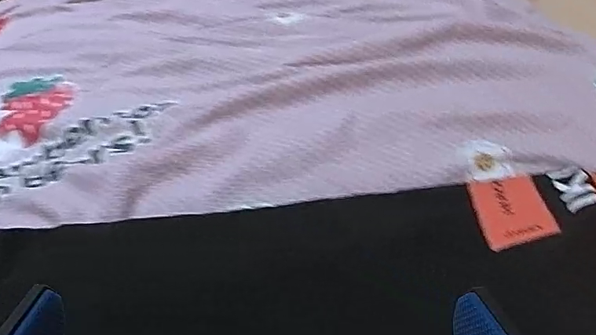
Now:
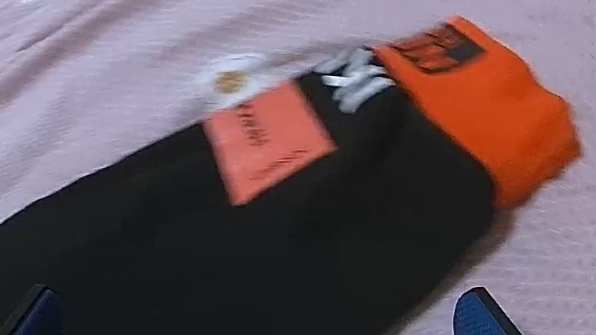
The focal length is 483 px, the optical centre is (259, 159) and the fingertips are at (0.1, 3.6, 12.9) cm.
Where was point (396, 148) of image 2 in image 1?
out of view
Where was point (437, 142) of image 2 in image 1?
out of view
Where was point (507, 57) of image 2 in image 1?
out of view
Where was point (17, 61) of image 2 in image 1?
[294, 75]
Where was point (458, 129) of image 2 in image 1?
out of view
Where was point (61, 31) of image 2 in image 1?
[340, 67]
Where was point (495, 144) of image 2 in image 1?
out of view
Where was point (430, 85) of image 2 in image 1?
out of view
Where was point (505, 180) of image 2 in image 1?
out of view
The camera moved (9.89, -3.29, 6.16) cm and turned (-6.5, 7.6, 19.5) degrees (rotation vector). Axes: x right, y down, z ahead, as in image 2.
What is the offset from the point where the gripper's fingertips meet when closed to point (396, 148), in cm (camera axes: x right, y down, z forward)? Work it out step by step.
In image 1: out of view, so can't triangulate
Estimated depth ≈ 16.0 cm
Right of the camera ≈ 4.7 cm
Down from the camera ≈ -0.4 cm
From the fingertips = (right, down, depth) - fingertips = (4.7, -0.4, 16.0) - (0.1, 3.6, 12.9) = (4.6, -4.0, 3.1) cm
Would closing now pinch that exact spot? no
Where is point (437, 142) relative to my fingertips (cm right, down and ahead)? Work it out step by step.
In image 1: out of view, so can't triangulate
Estimated depth ≈ 15.0 cm
Right of the camera ≈ 5.8 cm
Down from the camera ≈ -0.6 cm
From the fingertips = (right, down, depth) - fingertips = (5.8, -0.6, 15.0) - (0.1, 3.6, 12.9) = (5.7, -4.2, 2.1) cm
Would closing now pinch that exact spot? no
